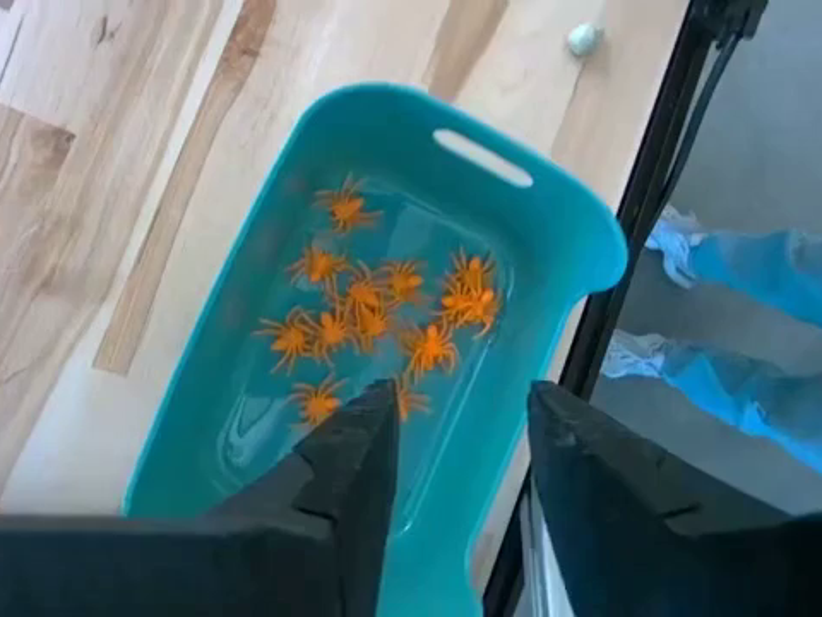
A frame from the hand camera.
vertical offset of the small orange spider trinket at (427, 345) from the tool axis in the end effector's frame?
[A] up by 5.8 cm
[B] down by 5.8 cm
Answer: B
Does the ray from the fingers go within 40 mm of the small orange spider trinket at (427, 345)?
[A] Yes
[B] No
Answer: B
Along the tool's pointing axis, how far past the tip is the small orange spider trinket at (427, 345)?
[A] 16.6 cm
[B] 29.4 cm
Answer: A
